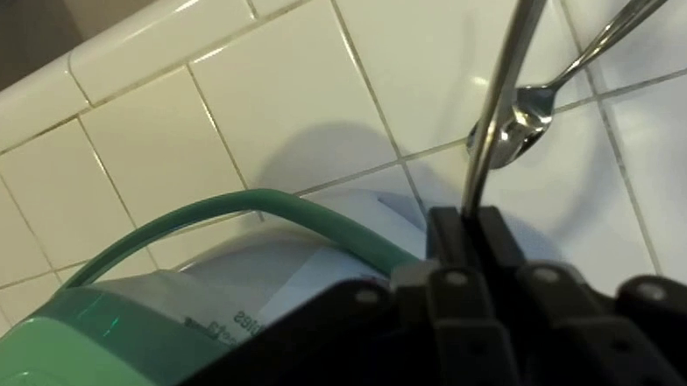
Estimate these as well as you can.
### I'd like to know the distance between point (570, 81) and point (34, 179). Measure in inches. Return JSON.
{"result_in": 16}

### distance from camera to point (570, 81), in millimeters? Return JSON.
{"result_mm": 321}

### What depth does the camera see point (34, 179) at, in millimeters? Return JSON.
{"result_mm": 516}

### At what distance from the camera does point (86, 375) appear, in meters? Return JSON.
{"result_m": 0.20}

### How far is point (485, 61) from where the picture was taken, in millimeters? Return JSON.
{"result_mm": 333}

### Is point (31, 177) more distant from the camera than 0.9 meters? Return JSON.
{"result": false}

